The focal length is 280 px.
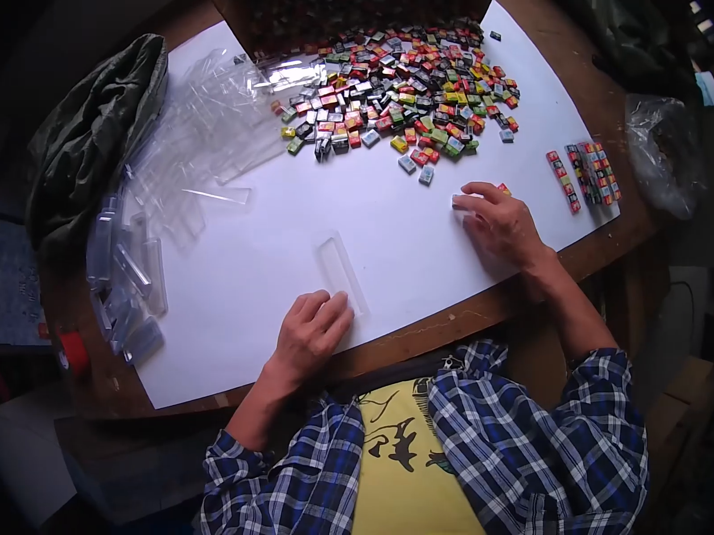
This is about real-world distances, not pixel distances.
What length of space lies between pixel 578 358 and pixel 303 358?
0.379 meters

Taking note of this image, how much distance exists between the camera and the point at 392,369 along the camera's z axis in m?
0.391

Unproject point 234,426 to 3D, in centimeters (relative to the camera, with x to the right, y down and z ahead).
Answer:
(-18.1, 22.9, 32.2)

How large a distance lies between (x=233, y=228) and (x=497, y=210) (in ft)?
1.265

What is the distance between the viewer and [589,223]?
387mm

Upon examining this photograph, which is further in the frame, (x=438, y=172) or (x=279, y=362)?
(x=438, y=172)

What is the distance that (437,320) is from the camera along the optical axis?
0.398 meters

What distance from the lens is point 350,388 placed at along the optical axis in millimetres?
388

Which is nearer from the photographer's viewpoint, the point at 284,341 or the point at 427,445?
the point at 427,445

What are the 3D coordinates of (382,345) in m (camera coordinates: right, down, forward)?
(0.037, 0.116, 0.399)

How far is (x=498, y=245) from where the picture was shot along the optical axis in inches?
13.30

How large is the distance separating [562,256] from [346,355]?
413 mm

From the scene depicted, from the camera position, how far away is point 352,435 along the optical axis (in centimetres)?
24.5

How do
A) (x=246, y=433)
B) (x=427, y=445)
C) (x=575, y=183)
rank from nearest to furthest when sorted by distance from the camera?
(x=427, y=445)
(x=246, y=433)
(x=575, y=183)

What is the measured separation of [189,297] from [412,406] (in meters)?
0.385

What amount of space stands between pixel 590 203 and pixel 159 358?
88.4 centimetres

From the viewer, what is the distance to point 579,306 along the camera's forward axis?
27.9 cm

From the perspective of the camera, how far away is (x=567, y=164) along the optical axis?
383mm

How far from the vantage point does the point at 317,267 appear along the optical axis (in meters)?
0.401

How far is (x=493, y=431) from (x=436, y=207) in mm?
313

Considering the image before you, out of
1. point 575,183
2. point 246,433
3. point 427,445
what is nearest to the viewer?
point 427,445

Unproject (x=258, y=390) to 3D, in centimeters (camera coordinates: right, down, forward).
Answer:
(-14.0, 17.1, 34.3)

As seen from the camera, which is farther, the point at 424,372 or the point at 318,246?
the point at 318,246
